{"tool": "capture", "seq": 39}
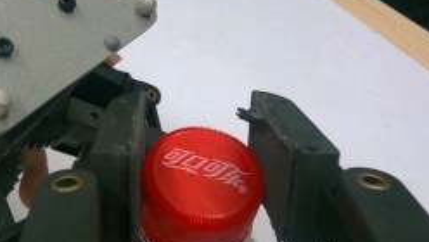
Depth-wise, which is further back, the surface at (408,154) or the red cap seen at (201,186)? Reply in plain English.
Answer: Of the surface at (408,154) and the red cap seen at (201,186), the more distant from the viewpoint is the surface at (408,154).
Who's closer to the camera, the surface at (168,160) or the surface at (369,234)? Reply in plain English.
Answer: Measured from the camera, the closer of the surface at (168,160) and the surface at (369,234) is the surface at (369,234).
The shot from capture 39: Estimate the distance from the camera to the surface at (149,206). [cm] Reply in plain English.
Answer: The distance from the camera to the surface at (149,206) is 10.2 centimeters.
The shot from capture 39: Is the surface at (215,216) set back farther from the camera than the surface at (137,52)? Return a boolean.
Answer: false
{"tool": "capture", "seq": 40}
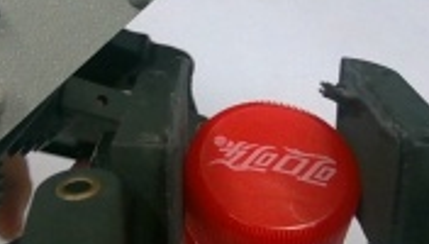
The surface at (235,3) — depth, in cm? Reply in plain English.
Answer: In this image, the depth of the surface at (235,3) is roughly 41.0 centimeters.
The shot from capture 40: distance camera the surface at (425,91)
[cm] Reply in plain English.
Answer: The image puts the surface at (425,91) at a depth of 36.1 centimeters.
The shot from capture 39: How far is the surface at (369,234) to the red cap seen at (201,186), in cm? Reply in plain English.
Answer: A string stretched from the surface at (369,234) to the red cap seen at (201,186) would measure 4.3 centimeters.
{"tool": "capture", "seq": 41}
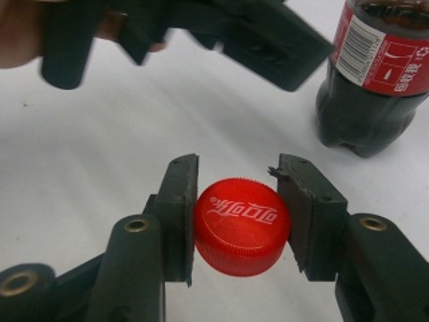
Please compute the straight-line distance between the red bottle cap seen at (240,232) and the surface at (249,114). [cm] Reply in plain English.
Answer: Straight-line distance, the red bottle cap seen at (240,232) to the surface at (249,114): 17.6 centimeters.
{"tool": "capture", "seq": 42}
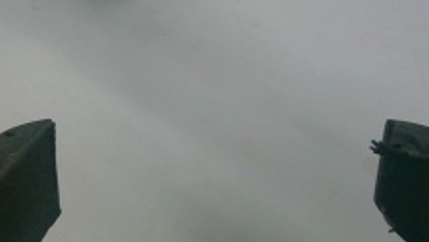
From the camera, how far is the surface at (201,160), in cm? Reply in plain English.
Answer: Relative to the camera, the surface at (201,160) sits at a depth of 16.9 centimeters.
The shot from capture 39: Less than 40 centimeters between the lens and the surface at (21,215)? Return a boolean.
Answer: true
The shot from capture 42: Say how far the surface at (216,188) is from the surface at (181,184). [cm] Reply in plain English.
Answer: A string stretched from the surface at (216,188) to the surface at (181,184) would measure 1.4 centimeters.
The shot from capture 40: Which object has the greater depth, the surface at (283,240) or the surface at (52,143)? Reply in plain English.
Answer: As for the surface at (283,240) and the surface at (52,143), the farther away is the surface at (52,143).
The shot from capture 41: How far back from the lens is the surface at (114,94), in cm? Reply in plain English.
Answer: The distance between the lens and the surface at (114,94) is 26.3 centimeters.
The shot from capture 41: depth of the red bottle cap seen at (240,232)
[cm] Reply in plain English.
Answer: The estimated depth of the red bottle cap seen at (240,232) from the camera is 7.2 centimeters.
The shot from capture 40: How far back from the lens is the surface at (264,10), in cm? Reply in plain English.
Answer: Seen from the camera, the surface at (264,10) lies at a depth of 40.6 centimeters.
